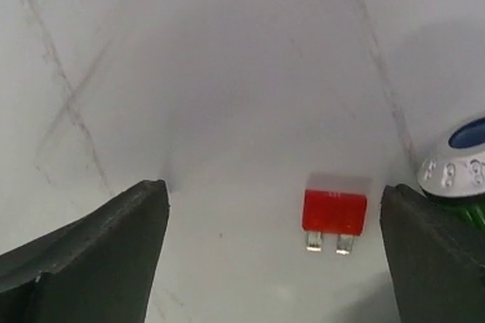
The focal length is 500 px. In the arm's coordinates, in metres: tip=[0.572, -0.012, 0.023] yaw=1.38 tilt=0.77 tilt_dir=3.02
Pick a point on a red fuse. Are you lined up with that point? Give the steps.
Red fuse: at (334, 209)
Going straight down, the gripper lands at: (265, 191)
Error right in the image ≈ 0.021 m
Error up in the image ≈ -0.004 m
Image right, in the arm's axes = (cos(yaw), sin(yaw)) = (cos(1.38), sin(1.38)) = (0.190, 0.982)
Image up, in the arm's axes = (-sin(yaw), cos(yaw)) = (-0.982, 0.190)
Move = error right × image right + error up × image up = 0.021 × (0.190, 0.982) + (-0.004) × (-0.982, 0.190) = (0.008, 0.020) m
New position = tip + move = (0.572, -0.012) + (0.008, 0.020) = (0.580, 0.008) m
Length of the move = √(0.008² + 0.020²) = 0.022 m
Lined up (within 0.02 m)? 0.022 ≥ 0.02, so no
